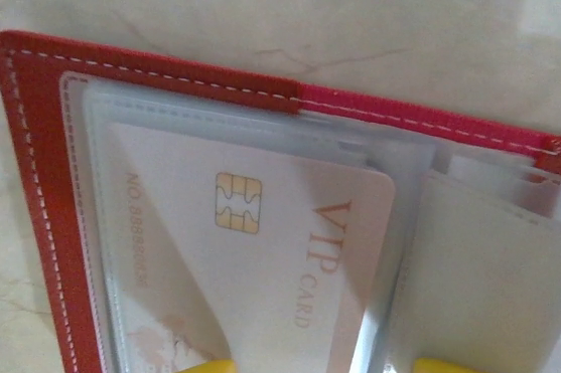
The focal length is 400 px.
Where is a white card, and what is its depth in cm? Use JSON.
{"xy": [243, 249], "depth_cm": 8.0}
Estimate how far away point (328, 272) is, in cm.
7.9
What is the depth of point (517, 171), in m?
0.068
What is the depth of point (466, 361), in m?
0.082
